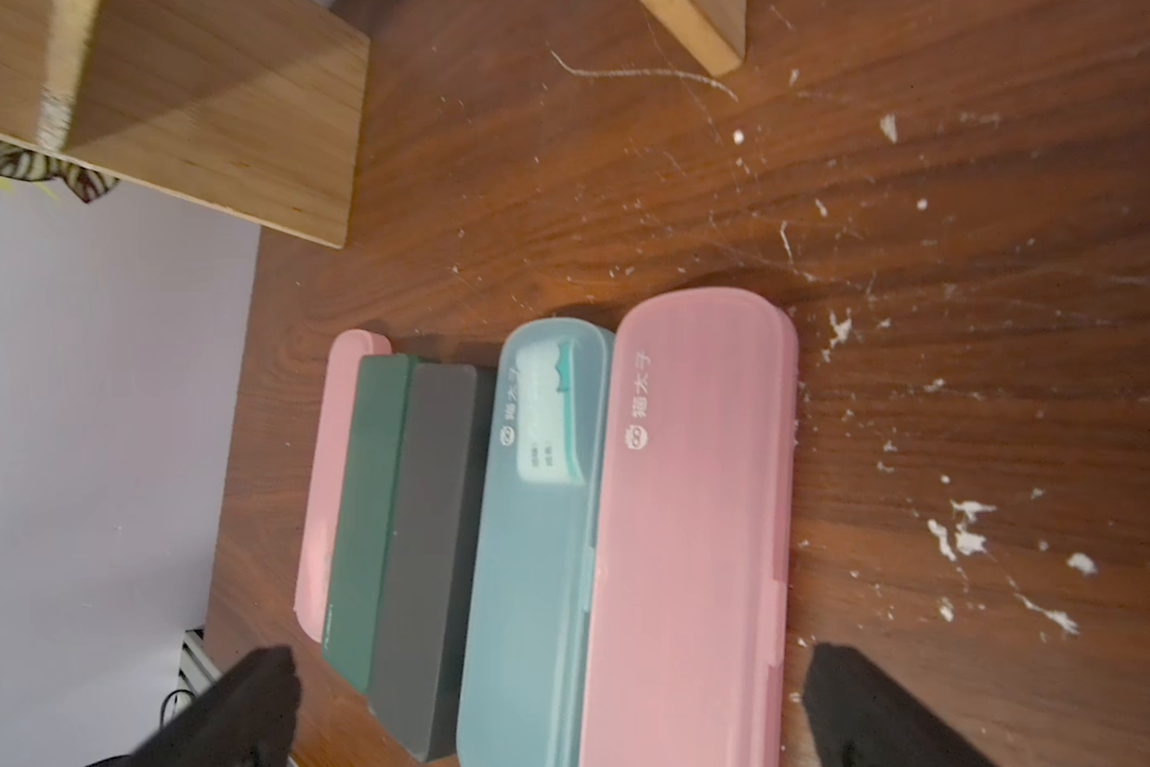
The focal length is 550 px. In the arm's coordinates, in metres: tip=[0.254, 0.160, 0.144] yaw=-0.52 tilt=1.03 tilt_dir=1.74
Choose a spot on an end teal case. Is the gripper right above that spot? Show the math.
End teal case: at (522, 684)
Going straight down, the gripper lands at: (841, 613)
Error right in the picture ≈ -0.139 m
Error up in the picture ≈ -0.041 m
Picture right, in the arm's axes = (cos(yaw), sin(yaw)) = (cos(-0.52), sin(-0.52)) = (0.868, -0.497)
Picture up, in the arm's axes = (-sin(yaw), cos(yaw)) = (0.497, 0.868)
Move = error right × picture right + error up × picture up = -0.139 × (0.868, -0.497) + (-0.041) × (0.497, 0.868) = (-0.141, 0.033) m
Target = tip + move = (0.254, 0.160) + (-0.141, 0.033) = (0.113, 0.193) m
Length of the move = √((-0.141)² + 0.033²) = 0.145 m
Lined up (within 0.02 m)? 0.145 ≥ 0.02, so no
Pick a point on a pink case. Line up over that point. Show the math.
Pink case: at (681, 732)
Going straight down, the gripper lands at: (841, 613)
Error right in the picture ≈ -0.053 m
Error up in the picture ≈ -0.041 m
Picture right, in the arm's axes = (cos(yaw), sin(yaw)) = (cos(-0.52), sin(-0.52)) = (0.868, -0.497)
Picture up, in the arm's axes = (-sin(yaw), cos(yaw)) = (0.497, 0.868)
Move = error right × picture right + error up × picture up = -0.053 × (0.868, -0.497) + (-0.041) × (0.497, 0.868) = (-0.066, -0.009) m
Target = tip + move = (0.254, 0.160) + (-0.066, -0.009) = (0.188, 0.151) m
Length of the move = √((-0.066)² + (-0.009)²) = 0.067 m
Lined up before the move (within 0.02 m)? 0.067 ≥ 0.02, so no
